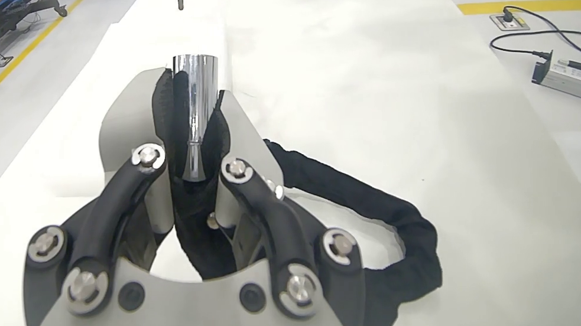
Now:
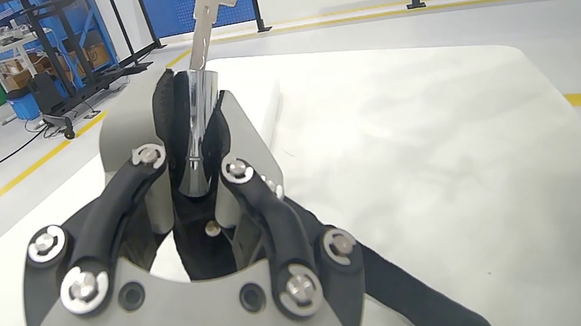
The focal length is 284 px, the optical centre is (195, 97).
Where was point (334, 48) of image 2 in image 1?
out of view
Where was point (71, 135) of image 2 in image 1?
out of view
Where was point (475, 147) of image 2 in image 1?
[400, 73]
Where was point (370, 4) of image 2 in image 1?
out of view
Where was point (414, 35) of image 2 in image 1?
out of view
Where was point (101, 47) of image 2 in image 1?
out of view
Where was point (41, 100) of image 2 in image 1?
out of view
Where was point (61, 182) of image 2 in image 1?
out of view
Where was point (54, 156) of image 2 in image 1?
out of view
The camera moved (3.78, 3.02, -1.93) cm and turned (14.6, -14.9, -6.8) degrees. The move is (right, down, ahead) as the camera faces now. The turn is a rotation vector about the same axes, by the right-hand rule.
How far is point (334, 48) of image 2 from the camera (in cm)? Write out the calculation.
Match in image 1: out of view, so can't triangulate
Depth ≈ 215.3 cm
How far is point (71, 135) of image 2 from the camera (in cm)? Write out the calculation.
Match in image 1: out of view, so can't triangulate
Depth ≈ 207.8 cm
